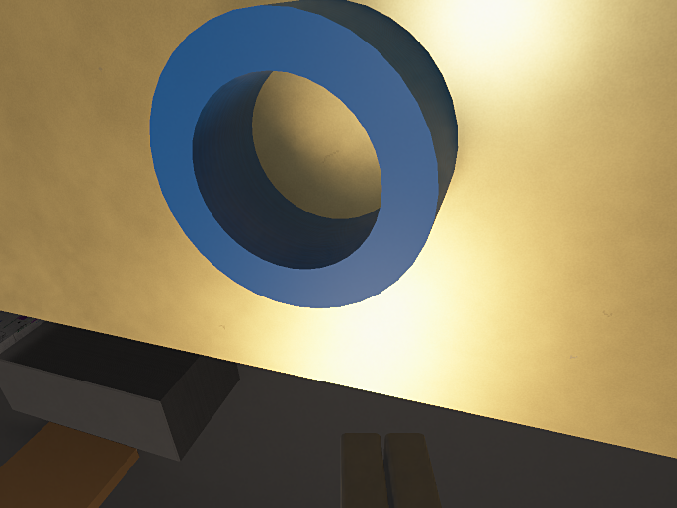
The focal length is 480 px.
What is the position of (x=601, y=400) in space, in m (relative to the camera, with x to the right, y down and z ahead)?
(0.127, 0.071, 0.231)

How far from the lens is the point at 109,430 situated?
4.767ft

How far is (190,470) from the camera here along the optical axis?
2138mm

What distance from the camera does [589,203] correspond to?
189mm

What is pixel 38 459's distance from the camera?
218.0cm

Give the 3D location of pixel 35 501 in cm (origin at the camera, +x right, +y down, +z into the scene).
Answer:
(-127.3, 103.8, 199.3)

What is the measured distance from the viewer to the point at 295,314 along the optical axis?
0.894 ft

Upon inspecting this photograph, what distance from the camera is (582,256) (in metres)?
0.200

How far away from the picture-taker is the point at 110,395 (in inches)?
53.19

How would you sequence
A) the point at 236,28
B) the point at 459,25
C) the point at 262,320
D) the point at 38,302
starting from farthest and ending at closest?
the point at 38,302 > the point at 262,320 > the point at 459,25 > the point at 236,28

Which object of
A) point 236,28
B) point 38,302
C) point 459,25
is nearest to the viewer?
point 236,28

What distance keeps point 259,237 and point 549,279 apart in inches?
5.03

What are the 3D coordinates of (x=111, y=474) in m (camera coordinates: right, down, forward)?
(-0.997, 0.968, 2.085)

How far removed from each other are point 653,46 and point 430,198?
0.089 meters

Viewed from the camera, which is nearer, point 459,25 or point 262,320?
point 459,25

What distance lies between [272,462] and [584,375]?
1859 millimetres

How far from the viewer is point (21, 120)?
271 millimetres

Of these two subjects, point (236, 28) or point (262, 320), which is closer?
point (236, 28)

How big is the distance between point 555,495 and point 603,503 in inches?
4.95

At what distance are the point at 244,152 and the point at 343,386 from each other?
1397mm

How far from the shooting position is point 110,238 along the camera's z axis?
0.966 ft

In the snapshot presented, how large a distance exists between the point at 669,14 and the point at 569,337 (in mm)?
133
